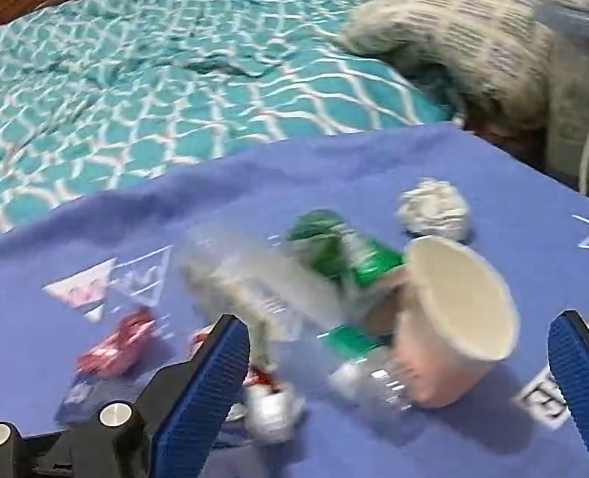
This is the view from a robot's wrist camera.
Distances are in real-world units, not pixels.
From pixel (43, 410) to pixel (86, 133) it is 67.5 centimetres.
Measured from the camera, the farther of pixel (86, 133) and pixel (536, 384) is pixel (86, 133).
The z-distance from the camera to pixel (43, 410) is 29.5 centimetres.
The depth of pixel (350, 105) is 70.9 centimetres.
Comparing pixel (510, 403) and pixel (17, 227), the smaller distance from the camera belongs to pixel (510, 403).
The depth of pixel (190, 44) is 119.4 centimetres.
